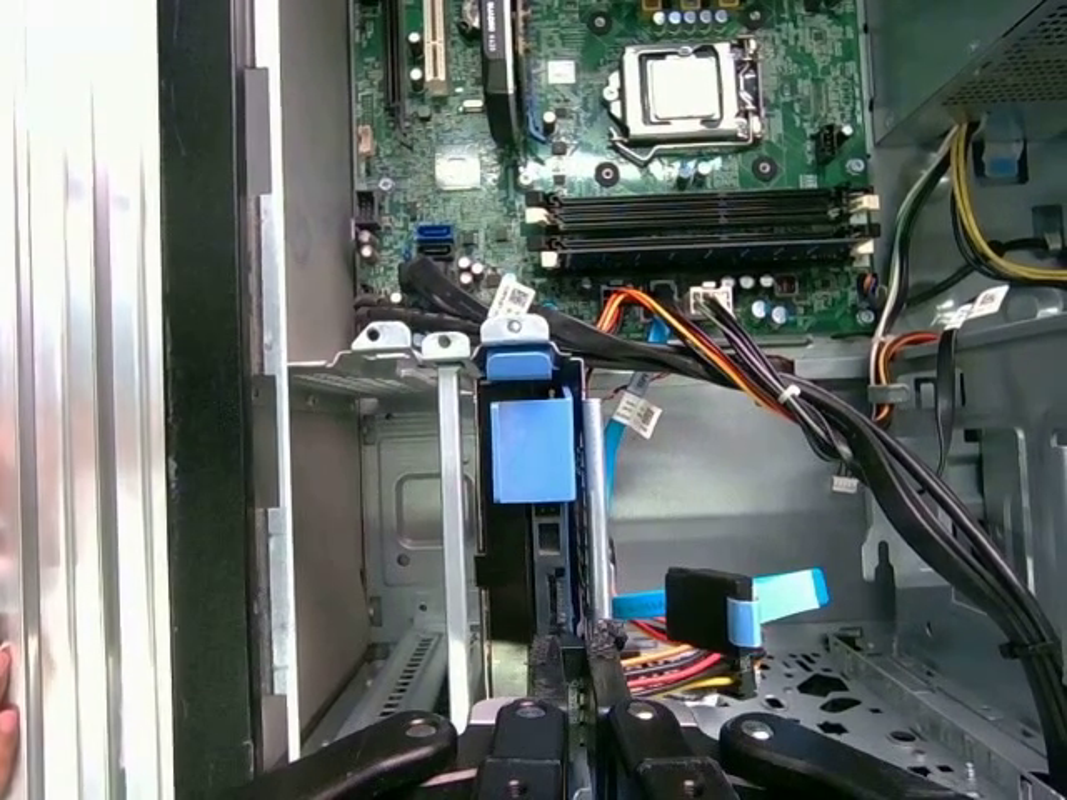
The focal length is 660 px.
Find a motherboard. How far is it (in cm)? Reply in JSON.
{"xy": [584, 149], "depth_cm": 31.4}
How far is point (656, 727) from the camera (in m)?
0.105
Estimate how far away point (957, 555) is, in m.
0.199
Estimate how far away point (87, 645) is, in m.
0.328
